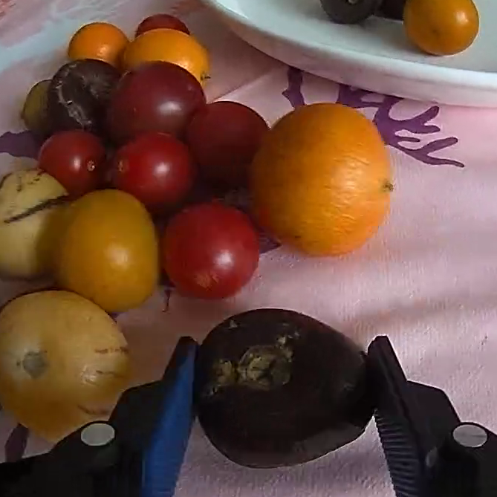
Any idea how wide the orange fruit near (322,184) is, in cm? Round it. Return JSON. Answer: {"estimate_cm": 4}
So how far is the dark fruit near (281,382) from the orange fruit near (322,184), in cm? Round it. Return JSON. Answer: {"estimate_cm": 5}
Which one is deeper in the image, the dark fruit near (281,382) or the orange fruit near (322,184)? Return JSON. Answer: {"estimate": "orange fruit"}
